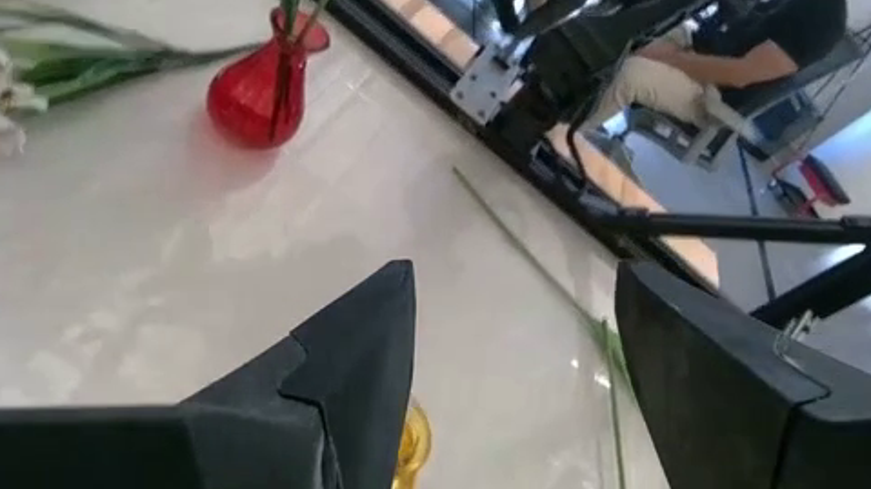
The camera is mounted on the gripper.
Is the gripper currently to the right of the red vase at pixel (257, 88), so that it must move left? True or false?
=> True.
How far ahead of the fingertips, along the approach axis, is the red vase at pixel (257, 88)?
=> 316mm.
